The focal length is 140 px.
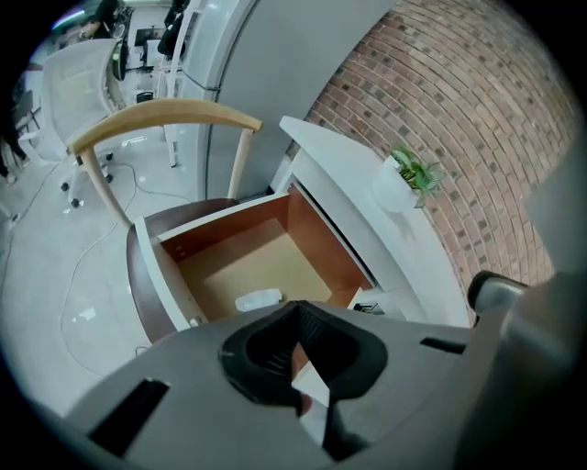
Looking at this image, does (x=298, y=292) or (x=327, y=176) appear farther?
(x=298, y=292)

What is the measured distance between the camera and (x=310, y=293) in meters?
0.334

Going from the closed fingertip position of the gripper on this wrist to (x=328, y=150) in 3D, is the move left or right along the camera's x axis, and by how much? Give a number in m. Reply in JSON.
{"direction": "right", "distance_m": 0.043}

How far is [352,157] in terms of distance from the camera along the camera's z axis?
0.780ft

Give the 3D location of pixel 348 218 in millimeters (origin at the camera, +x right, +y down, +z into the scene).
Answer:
(92, -28, 226)

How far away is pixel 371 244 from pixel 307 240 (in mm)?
161

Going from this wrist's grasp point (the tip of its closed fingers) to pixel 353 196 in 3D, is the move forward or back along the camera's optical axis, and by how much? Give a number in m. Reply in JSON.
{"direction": "forward", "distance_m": 0.042}

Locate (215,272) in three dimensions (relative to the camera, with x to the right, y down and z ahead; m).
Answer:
(-0.171, 0.081, 0.270)

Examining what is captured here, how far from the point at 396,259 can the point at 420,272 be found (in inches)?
2.37

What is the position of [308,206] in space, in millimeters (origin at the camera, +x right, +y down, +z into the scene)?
(31, -63, 299)

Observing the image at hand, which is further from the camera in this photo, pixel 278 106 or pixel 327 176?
pixel 278 106

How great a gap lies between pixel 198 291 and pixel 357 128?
2.921 feet

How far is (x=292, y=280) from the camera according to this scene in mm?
332

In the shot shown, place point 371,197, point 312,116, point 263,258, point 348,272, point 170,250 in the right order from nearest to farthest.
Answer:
point 371,197 < point 170,250 < point 348,272 < point 263,258 < point 312,116

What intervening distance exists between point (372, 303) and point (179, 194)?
1.505 meters

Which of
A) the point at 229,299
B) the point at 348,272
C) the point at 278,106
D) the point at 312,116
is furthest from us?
the point at 312,116

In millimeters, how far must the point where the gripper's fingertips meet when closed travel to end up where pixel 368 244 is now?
165

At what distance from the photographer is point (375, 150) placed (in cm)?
55.8

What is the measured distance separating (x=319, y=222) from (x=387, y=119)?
2.116ft

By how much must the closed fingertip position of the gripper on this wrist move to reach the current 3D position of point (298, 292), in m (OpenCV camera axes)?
(0.001, 0.088, 0.213)

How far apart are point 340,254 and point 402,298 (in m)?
0.152

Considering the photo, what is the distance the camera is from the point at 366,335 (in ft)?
0.174

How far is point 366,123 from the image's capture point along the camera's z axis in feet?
1.721

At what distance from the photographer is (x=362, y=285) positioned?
28.2 centimetres

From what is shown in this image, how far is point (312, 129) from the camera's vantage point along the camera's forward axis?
203mm

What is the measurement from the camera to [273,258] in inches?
13.39
